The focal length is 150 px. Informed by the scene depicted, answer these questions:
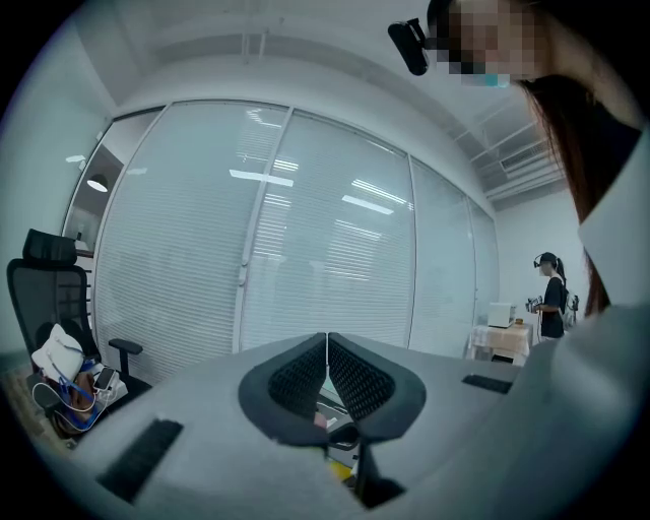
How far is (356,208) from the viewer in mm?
924

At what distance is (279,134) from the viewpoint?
835mm

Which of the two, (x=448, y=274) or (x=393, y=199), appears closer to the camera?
(x=393, y=199)

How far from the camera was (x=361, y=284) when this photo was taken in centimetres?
87.0

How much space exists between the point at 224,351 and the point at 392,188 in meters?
1.48

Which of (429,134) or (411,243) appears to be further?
(429,134)

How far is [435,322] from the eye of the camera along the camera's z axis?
1026 mm

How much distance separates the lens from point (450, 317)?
1.09 metres

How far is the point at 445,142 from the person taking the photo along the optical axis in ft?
4.84

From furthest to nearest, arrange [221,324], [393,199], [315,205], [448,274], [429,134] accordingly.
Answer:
[429,134], [448,274], [393,199], [315,205], [221,324]

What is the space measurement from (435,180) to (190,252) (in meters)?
2.02

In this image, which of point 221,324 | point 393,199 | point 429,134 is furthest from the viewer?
point 429,134

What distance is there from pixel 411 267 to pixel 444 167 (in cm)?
137.5

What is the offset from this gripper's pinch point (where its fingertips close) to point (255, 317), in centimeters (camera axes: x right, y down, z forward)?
(-35.2, 23.6, 57.8)

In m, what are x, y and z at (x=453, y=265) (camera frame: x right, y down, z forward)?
(1.167, 0.064, 1.161)

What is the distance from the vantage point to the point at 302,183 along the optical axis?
84.0cm

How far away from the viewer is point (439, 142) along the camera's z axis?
1.41 m

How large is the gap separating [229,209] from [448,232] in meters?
1.71

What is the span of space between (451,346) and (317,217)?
5.367 feet

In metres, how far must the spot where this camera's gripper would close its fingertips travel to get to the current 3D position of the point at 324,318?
0.73

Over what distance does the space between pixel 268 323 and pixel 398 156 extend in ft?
5.19

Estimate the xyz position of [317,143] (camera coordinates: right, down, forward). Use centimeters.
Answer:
(-5.6, -79.0, 90.7)

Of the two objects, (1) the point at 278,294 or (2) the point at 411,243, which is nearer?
(1) the point at 278,294

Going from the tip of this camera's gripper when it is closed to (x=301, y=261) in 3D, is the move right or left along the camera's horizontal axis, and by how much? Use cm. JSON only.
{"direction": "left", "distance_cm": 13.5}

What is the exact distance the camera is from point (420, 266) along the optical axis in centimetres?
102.6

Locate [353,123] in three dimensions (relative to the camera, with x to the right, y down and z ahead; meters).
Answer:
(0.232, -1.108, 1.001)

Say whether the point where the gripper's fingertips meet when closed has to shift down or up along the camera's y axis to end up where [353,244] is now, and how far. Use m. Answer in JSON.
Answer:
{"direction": "up", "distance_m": 0.138}
